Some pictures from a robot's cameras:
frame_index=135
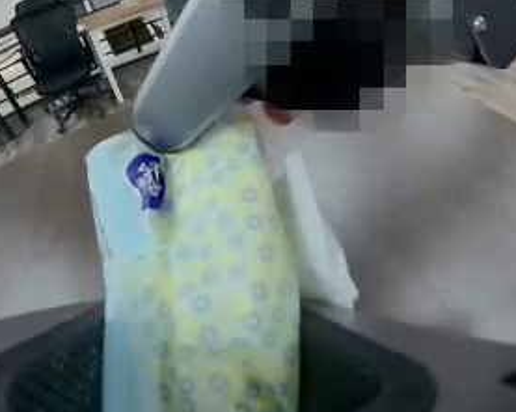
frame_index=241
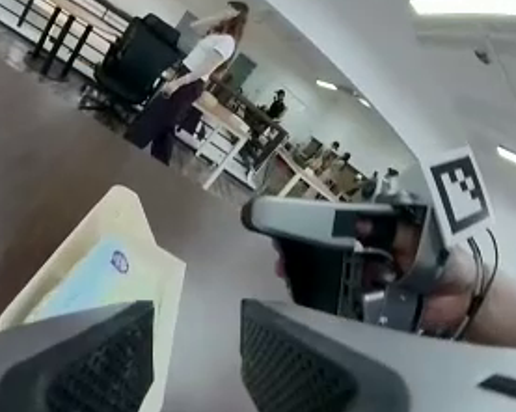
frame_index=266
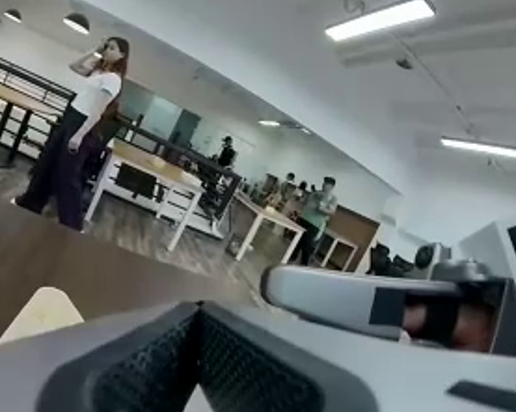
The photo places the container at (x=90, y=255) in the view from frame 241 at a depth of 224 mm.
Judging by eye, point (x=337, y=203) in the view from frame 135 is 352 mm from the camera.
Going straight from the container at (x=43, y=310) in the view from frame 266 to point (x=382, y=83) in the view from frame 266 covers 5225 mm.
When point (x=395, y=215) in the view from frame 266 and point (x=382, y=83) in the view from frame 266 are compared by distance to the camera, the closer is point (x=382, y=83) in the view from frame 266.
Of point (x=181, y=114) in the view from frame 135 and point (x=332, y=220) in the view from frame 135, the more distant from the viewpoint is point (x=332, y=220) in the view from frame 135.
